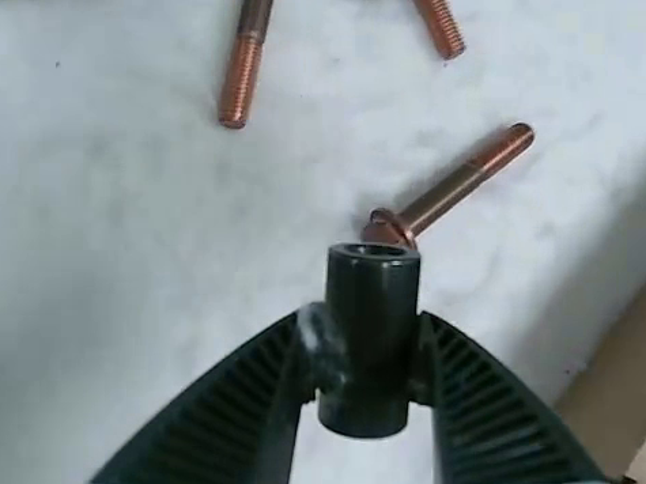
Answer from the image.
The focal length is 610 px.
nearest pick (pixel (521, 200), pixel (68, 381)):
pixel (68, 381)
nearest pick (pixel (471, 40), pixel (595, 428)):
pixel (595, 428)
depth reading for pixel (40, 36):
0.19 m
range pixel (178, 223) to pixel (418, 473):
0.11 m
pixel (418, 473) distance from viewpoint:
0.19 m
pixel (178, 223) distance to camera:
0.19 m
